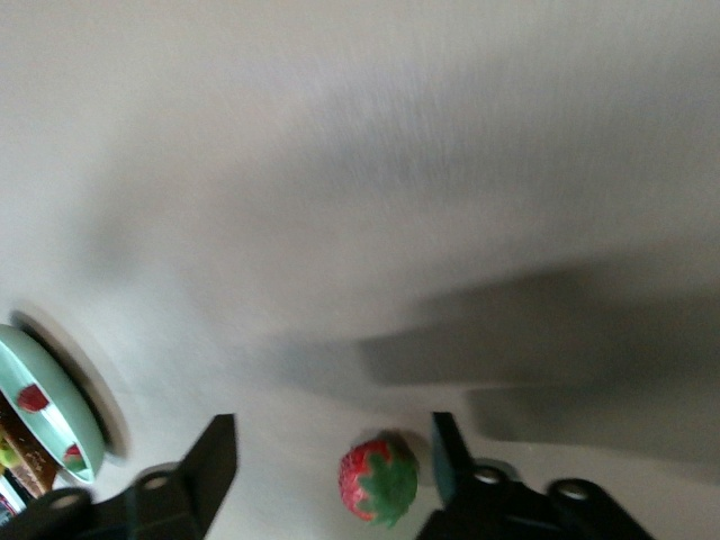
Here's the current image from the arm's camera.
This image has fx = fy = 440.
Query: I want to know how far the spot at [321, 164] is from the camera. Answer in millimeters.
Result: 149 millimeters.
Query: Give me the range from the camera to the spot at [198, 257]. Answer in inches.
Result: 8.5 inches.
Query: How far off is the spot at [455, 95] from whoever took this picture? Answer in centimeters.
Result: 11.5 centimeters.
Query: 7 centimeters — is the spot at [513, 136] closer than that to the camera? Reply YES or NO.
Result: NO.
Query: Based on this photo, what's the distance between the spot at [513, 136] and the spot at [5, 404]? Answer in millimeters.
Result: 732 millimeters.
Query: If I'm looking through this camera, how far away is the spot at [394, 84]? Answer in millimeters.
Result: 123 millimeters.
